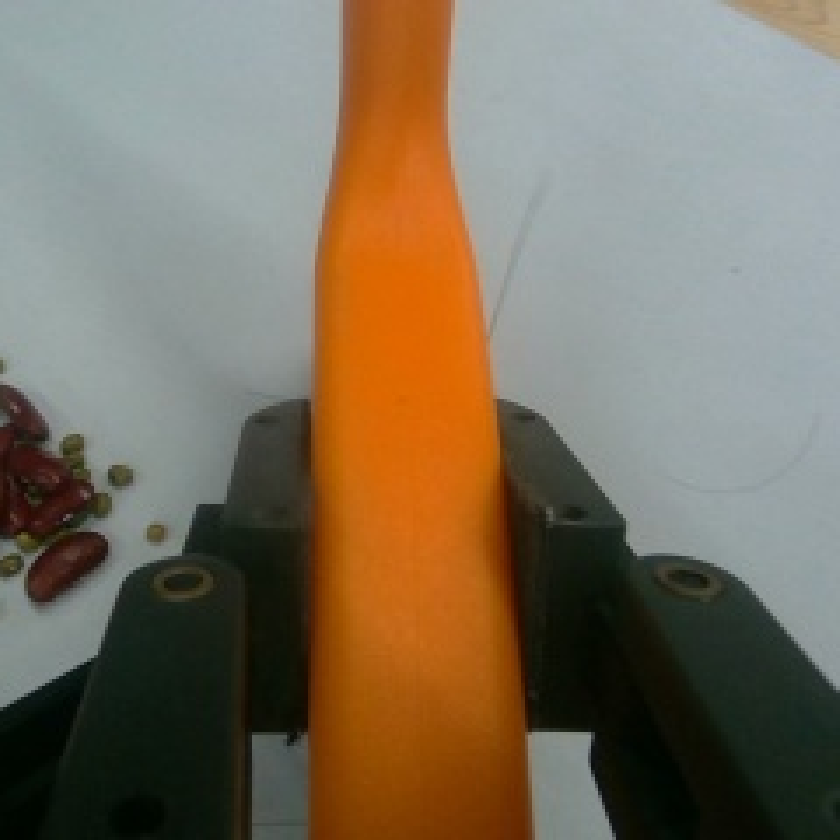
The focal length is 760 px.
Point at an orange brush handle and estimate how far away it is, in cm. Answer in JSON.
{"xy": [418, 673], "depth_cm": 7.6}
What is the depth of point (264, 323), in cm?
18.3
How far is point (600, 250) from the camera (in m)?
0.199
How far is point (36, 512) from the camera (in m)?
0.153
